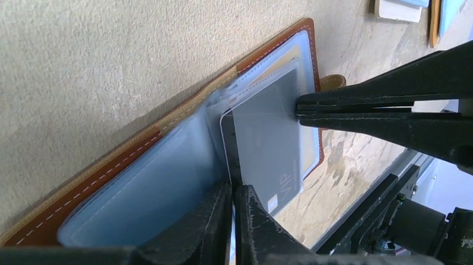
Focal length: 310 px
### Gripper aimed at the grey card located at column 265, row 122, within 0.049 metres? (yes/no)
yes

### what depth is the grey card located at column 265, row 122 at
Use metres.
0.15 metres

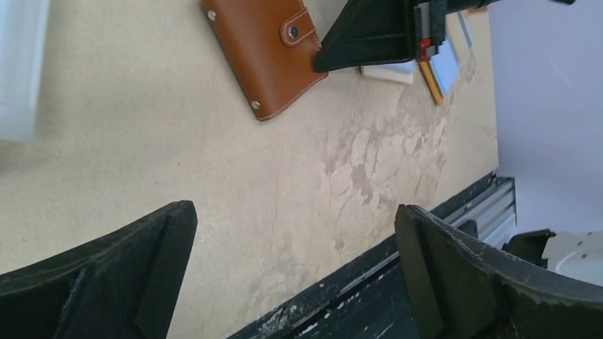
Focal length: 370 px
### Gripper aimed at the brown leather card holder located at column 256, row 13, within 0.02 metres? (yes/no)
no

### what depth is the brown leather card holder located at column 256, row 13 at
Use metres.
0.27 metres

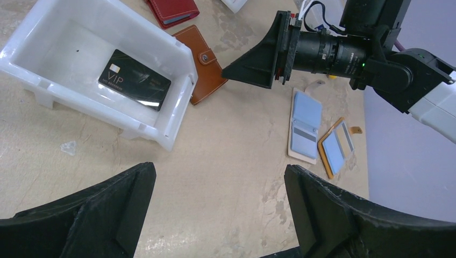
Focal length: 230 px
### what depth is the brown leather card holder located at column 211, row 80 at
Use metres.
0.37 metres

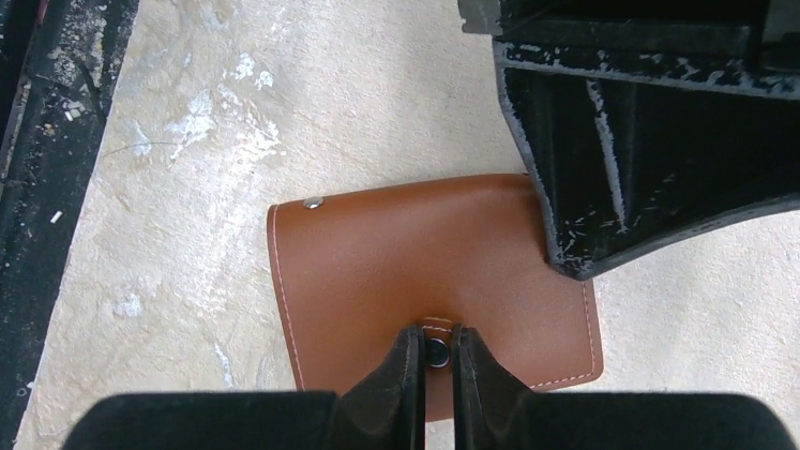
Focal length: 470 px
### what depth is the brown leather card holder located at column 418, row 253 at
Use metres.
0.15 metres

